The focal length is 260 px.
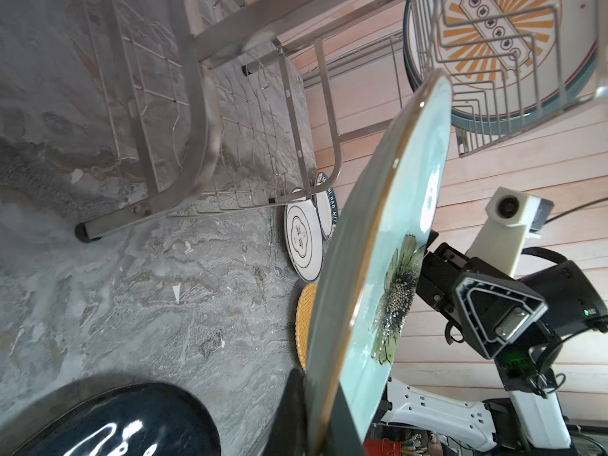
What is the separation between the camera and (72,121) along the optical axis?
0.716 feet

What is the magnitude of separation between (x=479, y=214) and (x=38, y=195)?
33.11 inches

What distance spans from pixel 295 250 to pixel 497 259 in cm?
36.4

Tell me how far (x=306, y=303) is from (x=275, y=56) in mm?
438

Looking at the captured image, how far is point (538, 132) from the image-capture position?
0.635 meters

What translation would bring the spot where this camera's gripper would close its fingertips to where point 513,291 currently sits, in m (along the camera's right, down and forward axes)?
(0.169, -0.005, 0.109)

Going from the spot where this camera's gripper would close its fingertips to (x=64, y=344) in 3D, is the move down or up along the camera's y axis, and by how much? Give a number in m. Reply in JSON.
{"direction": "down", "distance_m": 0.026}

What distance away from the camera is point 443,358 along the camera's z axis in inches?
28.86

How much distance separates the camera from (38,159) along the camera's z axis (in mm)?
195

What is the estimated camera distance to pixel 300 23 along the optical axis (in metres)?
0.130

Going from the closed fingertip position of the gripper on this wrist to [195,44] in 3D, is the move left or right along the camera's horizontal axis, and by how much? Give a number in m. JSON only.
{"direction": "left", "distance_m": 0.059}

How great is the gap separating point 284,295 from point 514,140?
697 mm

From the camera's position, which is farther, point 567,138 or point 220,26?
point 567,138

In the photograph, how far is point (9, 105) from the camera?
0.186 m

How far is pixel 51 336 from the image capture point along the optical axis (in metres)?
0.183

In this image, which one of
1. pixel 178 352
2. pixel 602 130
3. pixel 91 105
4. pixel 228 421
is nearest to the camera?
pixel 91 105

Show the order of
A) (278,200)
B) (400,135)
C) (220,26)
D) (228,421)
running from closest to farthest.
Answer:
(400,135), (220,26), (228,421), (278,200)

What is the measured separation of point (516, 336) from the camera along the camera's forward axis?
207 mm

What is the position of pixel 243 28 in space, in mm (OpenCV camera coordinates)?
(-30, -93, 131)

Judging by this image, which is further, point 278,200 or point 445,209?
point 445,209

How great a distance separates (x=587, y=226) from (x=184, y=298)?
894mm

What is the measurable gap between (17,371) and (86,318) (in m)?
0.044

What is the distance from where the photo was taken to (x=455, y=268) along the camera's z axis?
27.6 cm

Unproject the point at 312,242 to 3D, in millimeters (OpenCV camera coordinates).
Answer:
(21, 35, 627)

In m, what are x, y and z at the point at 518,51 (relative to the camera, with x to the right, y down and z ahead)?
(0.236, -0.181, 0.279)

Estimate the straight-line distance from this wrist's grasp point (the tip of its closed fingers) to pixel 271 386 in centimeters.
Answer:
36.9

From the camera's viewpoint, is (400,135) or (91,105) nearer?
(400,135)
